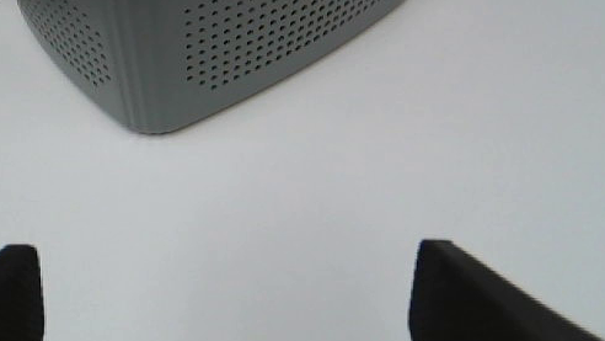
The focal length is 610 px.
<question>Align with the gray basket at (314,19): left or right?</question>
<answer>right</answer>
<question>How far forward along the approach axis does the gray basket sit relative to the gripper's fingertips?</question>
<answer>approximately 37.7 cm</answer>
